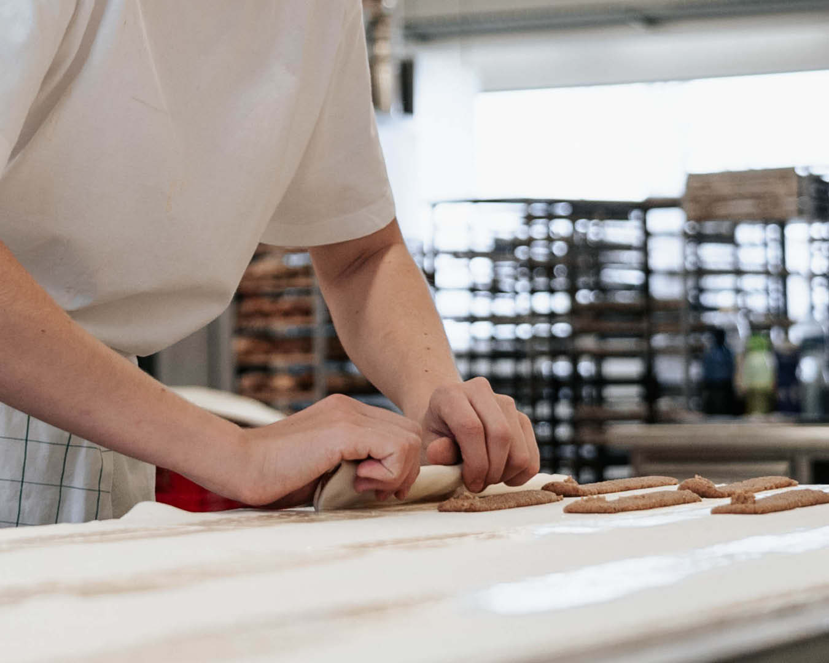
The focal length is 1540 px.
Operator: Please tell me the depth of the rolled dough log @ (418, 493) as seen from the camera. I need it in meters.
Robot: 1.379 meters.
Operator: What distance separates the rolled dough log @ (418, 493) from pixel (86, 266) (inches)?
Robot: 15.0 inches.
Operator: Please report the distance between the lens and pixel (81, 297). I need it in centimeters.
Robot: 145.9 centimeters.
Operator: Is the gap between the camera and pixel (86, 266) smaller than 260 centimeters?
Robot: Yep.
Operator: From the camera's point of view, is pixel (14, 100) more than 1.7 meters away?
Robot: Nope.
